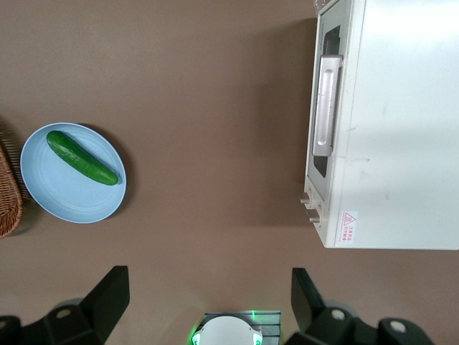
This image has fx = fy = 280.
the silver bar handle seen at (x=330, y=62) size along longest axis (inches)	5.2
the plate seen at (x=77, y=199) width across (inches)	8.8
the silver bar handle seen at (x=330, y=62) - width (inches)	0.9
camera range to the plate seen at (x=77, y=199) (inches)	24.6
